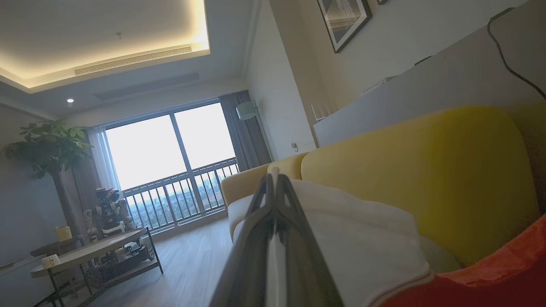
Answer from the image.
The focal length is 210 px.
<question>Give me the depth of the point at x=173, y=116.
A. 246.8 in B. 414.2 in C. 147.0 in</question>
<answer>C</answer>
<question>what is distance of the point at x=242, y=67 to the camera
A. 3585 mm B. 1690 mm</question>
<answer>A</answer>
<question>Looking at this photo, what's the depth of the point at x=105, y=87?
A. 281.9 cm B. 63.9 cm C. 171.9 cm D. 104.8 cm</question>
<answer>A</answer>
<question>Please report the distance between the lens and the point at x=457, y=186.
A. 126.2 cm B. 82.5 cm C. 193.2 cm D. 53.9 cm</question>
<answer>D</answer>
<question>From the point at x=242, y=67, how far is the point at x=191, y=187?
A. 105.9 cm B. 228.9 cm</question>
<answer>B</answer>
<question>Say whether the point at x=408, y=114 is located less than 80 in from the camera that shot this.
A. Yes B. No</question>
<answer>A</answer>
